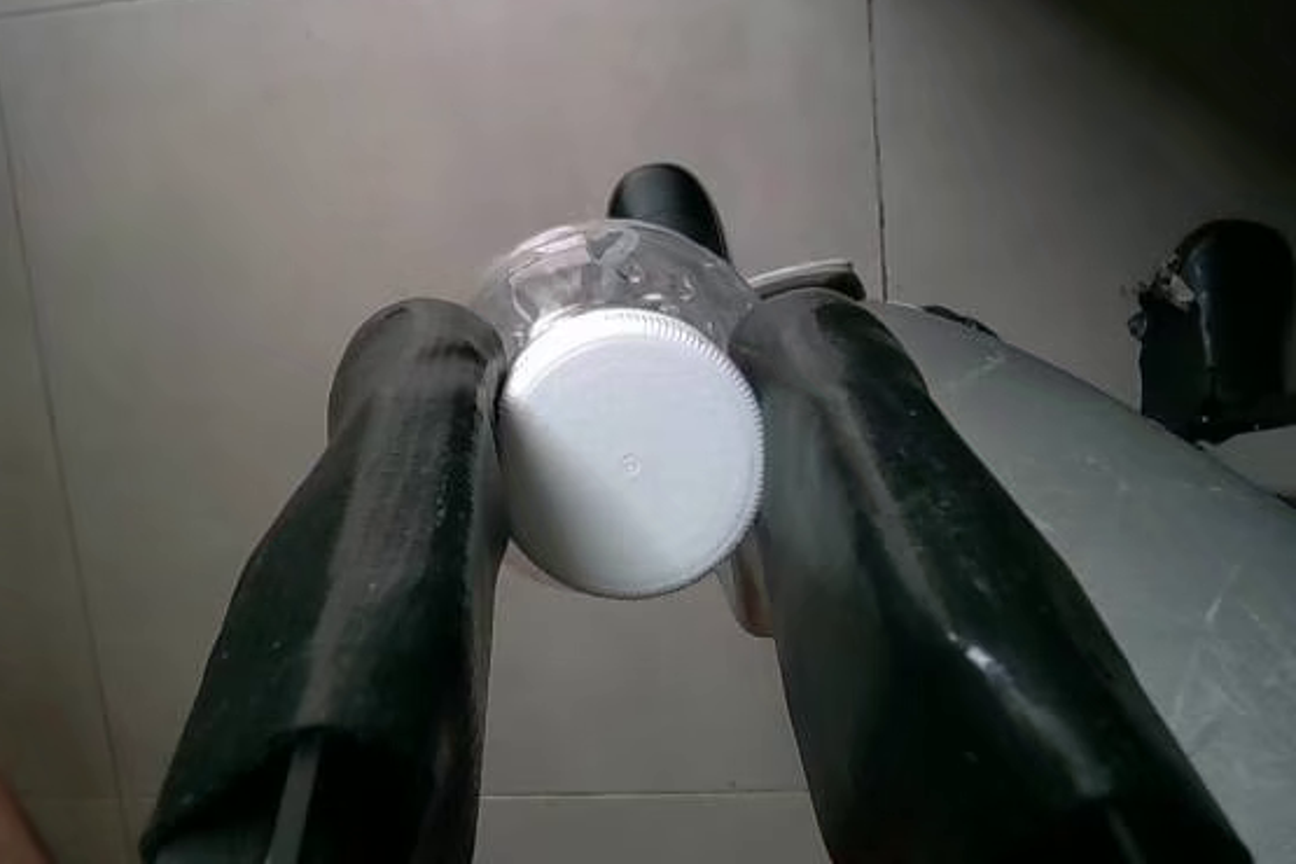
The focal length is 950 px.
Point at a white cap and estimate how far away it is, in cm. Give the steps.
Location: (629, 421)
Edge pixels: (619, 310), (647, 593)
Apparent span = sqrt((647 - 619)**2 + (593 - 310)**2) = 284 px
Physical span ~ 2.7 cm
Depth = focal length * physical span / apparent span = 950 * 2.7 / 284 = 9.0 cm
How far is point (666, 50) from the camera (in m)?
0.60
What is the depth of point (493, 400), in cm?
8.7
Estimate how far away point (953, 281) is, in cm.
59.1
